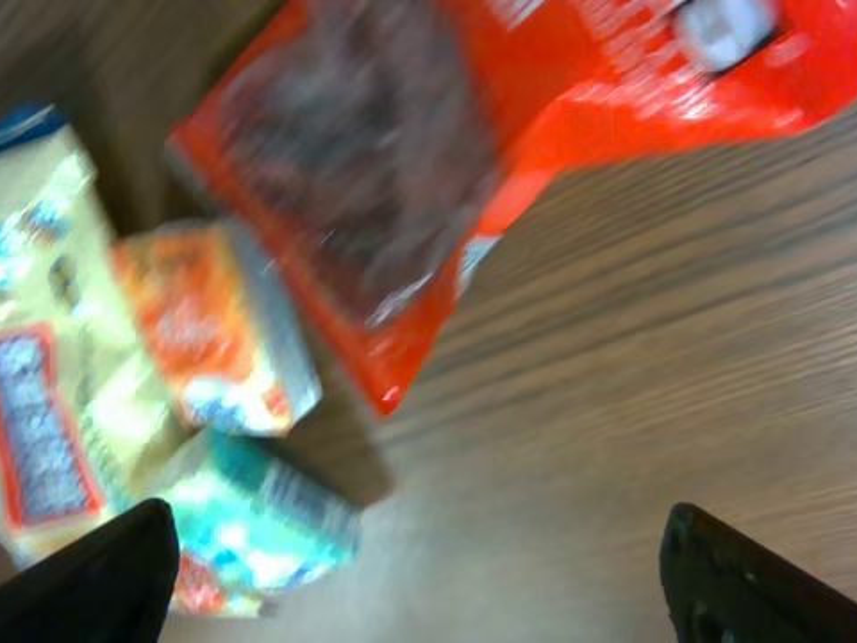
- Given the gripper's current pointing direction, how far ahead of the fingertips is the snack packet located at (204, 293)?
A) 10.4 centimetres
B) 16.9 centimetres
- A
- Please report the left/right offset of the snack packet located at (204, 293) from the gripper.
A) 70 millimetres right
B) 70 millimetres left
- B
